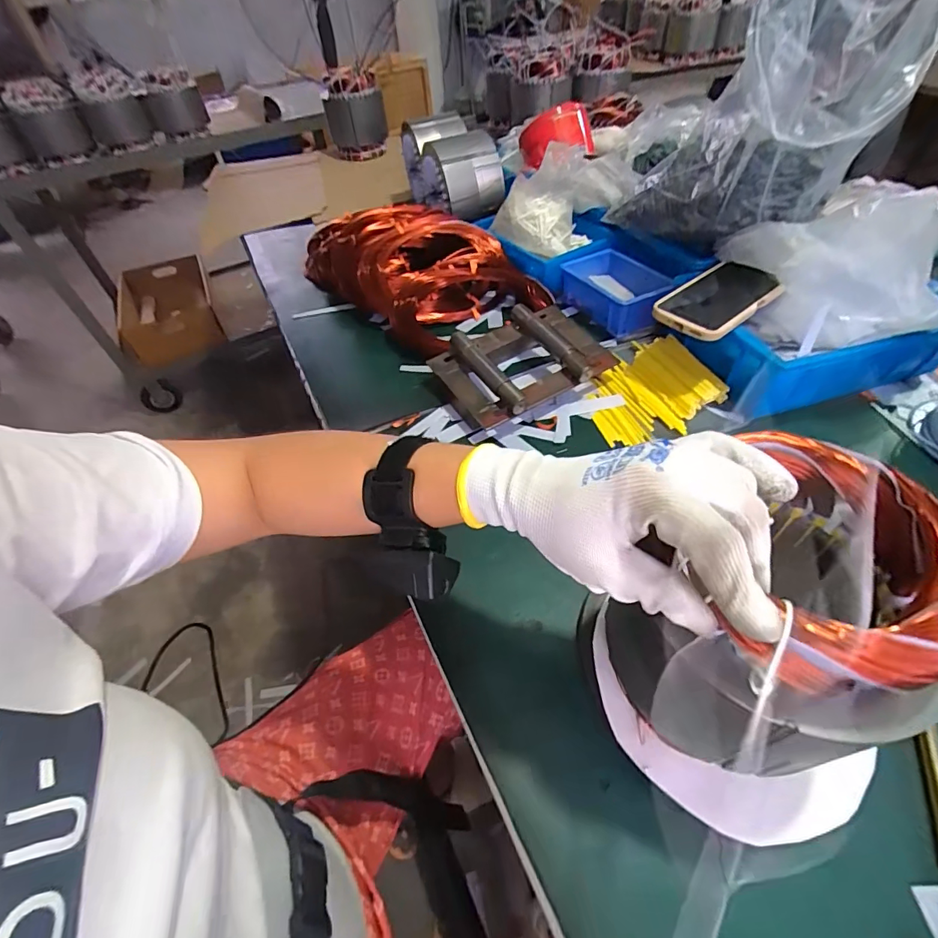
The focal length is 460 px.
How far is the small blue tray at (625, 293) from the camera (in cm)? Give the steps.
Edge pixels: (561, 266), (652, 312)
Actual span ≈ 14.3 cm
Span in the image = √((652 − 561)² + (312 − 266)²) = 102 px
Distance = focal length × actual span ÷ span in the image = 460 × 14.3 ÷ 102 = 64.5 cm
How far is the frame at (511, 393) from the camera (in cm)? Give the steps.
Edge pixels: (447, 394), (588, 332)
Actual span ≈ 18.7 cm
Span in the image = √((588 − 447)² + (394 − 332)²) = 154 px
Distance = focal length × actual span ÷ span in the image = 460 × 18.7 ÷ 154 = 55.9 cm
